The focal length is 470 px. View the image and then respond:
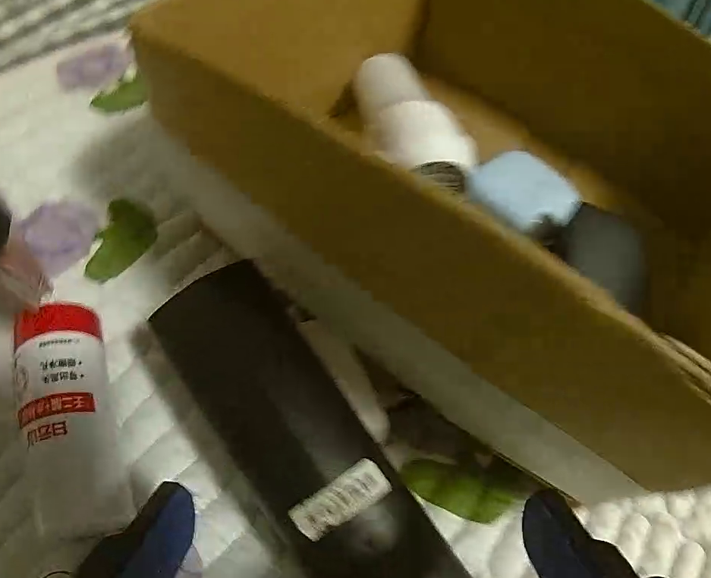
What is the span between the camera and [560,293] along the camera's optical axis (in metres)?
0.08

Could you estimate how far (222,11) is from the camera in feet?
0.48

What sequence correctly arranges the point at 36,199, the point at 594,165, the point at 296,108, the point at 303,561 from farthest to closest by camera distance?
the point at 594,165, the point at 36,199, the point at 303,561, the point at 296,108

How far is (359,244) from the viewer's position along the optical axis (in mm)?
111

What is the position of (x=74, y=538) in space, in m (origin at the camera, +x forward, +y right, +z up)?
(0.111, -0.089, -0.074)

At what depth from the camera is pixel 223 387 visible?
132 mm

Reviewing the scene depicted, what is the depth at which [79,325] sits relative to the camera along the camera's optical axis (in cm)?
13.7

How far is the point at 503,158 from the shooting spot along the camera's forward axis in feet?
0.69

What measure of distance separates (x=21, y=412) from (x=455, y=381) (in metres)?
0.14

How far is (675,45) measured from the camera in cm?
16.2

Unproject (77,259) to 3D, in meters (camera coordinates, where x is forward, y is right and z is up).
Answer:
(0.174, -0.117, 0.016)

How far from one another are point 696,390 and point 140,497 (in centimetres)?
15.9

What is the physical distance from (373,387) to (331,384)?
2.6 centimetres

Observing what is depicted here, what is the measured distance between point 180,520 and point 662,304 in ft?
0.73

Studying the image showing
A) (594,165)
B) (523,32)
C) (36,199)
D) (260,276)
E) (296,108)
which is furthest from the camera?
(594,165)

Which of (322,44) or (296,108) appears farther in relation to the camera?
(322,44)

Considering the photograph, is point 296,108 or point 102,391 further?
point 102,391

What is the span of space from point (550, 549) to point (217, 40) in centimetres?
18.9

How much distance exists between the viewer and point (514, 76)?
241 mm

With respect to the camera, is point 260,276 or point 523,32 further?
point 523,32

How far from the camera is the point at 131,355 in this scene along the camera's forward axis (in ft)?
0.54

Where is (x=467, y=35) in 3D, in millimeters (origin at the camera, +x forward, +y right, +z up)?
(239, 63, 150)

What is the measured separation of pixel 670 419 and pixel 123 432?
0.539ft
